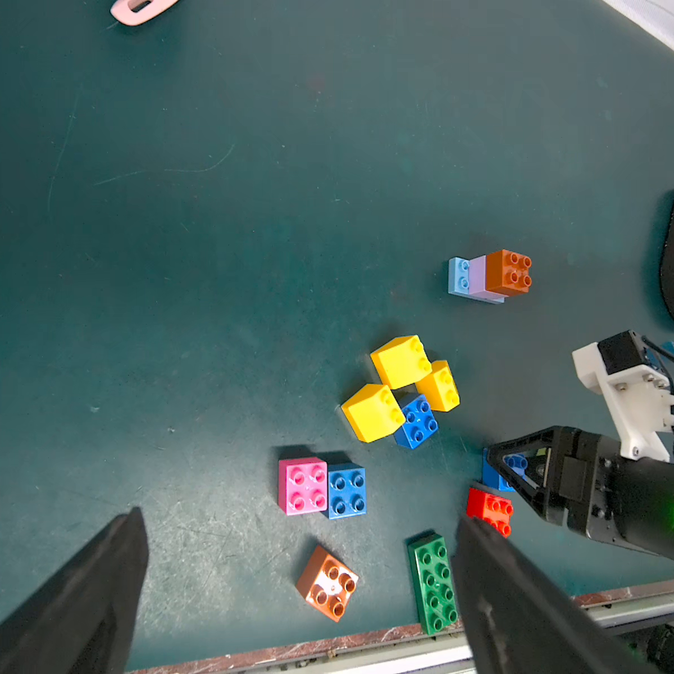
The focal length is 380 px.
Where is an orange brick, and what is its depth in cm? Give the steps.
Location: (327, 583)
Endpoints: (305, 568), (349, 598)
Span in the image = sqrt((349 - 305)^2 + (598 - 568)^2) = 53 px
Real span: about 3.7 cm
Distance = focal length * real span / span in the image = 380 * 3.7 / 53 = 26.5 cm
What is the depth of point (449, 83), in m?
0.38
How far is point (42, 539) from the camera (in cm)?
22.1
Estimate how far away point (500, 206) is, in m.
0.39
